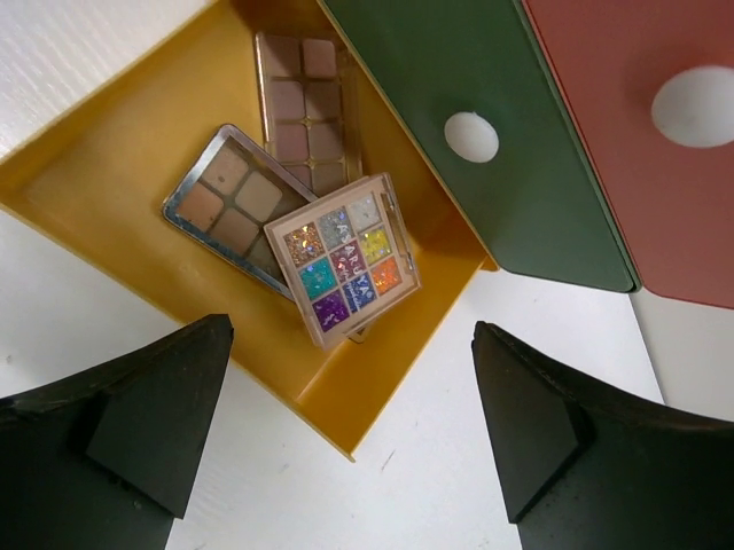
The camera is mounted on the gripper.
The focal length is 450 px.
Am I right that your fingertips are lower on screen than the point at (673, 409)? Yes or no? No
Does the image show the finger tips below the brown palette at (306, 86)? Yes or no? Yes
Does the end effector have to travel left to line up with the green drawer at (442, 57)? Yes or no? No
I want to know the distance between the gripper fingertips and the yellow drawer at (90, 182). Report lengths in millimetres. ~135 millimetres
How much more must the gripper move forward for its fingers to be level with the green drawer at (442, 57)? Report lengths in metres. ~0.072 metres
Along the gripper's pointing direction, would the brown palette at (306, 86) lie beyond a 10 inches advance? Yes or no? No
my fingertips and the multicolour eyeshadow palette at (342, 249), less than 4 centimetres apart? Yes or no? No
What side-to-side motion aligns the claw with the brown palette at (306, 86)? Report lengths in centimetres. 2.6 centimetres to the left
